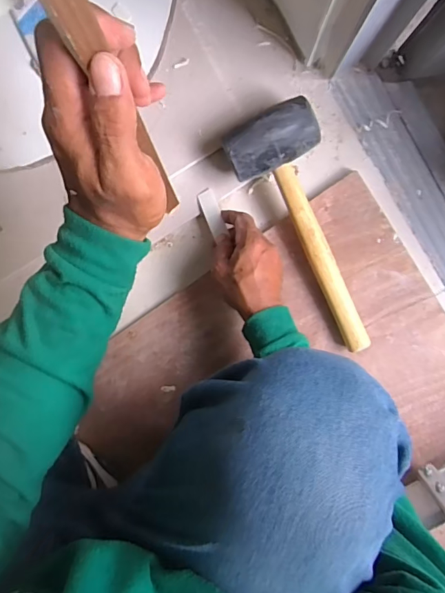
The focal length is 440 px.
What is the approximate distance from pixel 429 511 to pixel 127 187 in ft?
1.92

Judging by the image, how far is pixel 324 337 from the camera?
62.0 cm

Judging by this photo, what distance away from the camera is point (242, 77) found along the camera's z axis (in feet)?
1.92

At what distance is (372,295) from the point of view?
0.61 m

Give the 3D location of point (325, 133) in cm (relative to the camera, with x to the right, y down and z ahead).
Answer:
(14.1, -22.3, 60.2)

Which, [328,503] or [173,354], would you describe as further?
[173,354]

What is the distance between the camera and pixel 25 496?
1.095ft

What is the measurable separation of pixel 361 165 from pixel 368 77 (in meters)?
0.12

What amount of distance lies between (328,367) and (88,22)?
0.697ft

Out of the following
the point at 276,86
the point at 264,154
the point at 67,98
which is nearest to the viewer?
the point at 67,98

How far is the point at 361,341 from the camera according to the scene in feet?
1.97

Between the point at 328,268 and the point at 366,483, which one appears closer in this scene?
the point at 366,483

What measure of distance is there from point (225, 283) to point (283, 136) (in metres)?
0.19

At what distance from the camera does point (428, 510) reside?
581 millimetres

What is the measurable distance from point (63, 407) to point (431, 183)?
557 millimetres

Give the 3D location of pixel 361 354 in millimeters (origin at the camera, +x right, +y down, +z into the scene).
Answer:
(197, 81, 610)

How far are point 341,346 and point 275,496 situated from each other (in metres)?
0.44

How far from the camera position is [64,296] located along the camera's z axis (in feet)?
1.01

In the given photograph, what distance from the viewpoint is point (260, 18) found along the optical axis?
0.58 metres

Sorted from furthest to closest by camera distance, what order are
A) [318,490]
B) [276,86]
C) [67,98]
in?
[276,86] > [67,98] > [318,490]

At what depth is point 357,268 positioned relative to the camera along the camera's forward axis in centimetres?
61.1

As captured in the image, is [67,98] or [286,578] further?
[67,98]

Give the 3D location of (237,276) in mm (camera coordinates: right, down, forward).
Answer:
(18, -23, 524)
